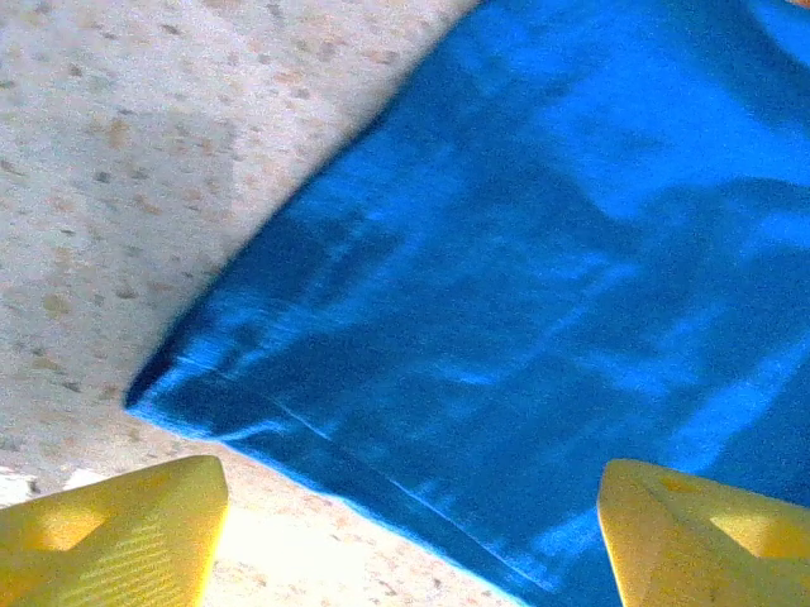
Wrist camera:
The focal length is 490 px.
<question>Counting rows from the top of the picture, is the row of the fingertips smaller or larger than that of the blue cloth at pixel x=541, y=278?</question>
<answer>The row number is larger for the fingertips.</answer>
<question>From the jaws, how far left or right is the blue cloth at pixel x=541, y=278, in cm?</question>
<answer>It comes to 3.7 cm right.</answer>
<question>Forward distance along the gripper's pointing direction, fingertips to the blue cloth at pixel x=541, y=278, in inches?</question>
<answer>That'd be 2.6 in.</answer>
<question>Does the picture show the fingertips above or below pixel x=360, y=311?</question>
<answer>In the picture, the fingertips are below pixel x=360, y=311.</answer>
